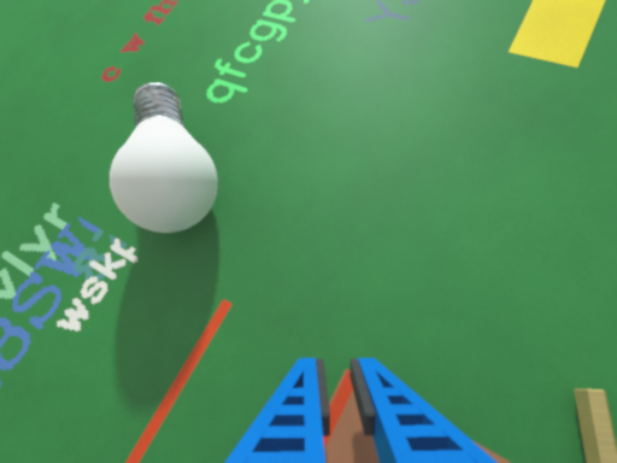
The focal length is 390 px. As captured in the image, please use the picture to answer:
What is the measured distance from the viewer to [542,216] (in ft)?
0.387

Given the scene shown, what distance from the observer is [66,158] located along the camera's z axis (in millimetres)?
165

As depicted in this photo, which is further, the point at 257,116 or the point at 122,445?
the point at 257,116

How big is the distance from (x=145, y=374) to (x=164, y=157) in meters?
0.069

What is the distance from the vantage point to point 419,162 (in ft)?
0.435

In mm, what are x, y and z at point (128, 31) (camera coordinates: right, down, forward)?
(-88, -98, 189)

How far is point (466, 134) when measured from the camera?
133mm

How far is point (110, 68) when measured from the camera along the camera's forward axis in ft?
0.595

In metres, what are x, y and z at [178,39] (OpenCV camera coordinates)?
(-0.060, -0.090, 0.180)

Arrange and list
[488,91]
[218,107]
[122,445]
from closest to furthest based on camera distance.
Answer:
[122,445] → [488,91] → [218,107]

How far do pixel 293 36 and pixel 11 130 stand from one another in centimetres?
13.6

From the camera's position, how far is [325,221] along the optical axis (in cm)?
13.1

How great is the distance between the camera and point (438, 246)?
12.1cm

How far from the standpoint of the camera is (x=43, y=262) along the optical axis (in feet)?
0.481

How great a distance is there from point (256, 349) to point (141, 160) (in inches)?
2.60

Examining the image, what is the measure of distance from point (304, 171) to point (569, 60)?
0.102 meters

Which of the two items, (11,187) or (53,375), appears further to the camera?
(11,187)

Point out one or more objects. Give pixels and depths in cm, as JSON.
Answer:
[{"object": "bulb", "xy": [162, 166], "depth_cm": 11.3}]
